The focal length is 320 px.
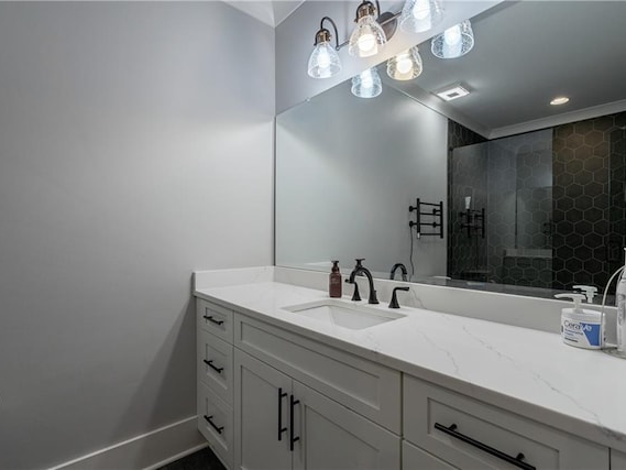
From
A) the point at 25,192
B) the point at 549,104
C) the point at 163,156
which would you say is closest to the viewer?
the point at 549,104

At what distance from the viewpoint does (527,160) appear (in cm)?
106

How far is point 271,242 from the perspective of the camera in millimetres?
2049

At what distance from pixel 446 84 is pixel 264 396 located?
56.1 inches

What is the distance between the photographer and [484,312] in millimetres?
1121

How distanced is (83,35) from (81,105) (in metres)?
0.31

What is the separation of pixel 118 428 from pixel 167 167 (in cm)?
128

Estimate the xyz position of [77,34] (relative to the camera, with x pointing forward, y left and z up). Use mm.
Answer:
(1366, 1034, 878)

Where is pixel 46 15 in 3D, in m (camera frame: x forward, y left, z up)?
(1.29, 1.11, 0.91)

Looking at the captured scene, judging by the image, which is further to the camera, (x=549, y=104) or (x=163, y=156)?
(x=163, y=156)

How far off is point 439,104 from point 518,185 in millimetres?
493

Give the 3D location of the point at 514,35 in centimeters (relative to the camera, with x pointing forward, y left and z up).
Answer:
(112, -69, 69)

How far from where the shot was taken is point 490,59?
3.87 feet

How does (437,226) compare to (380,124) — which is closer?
(437,226)

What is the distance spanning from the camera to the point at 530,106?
1.07m

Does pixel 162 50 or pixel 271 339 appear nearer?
pixel 271 339

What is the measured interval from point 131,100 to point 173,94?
21cm

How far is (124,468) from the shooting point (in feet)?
4.86

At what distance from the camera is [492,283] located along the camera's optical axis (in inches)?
45.5

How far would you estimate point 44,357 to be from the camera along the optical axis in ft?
4.26

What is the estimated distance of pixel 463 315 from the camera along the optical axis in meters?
1.17

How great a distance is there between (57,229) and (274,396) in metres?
1.14

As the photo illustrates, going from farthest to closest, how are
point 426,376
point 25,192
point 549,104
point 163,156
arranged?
point 163,156 > point 25,192 > point 549,104 > point 426,376
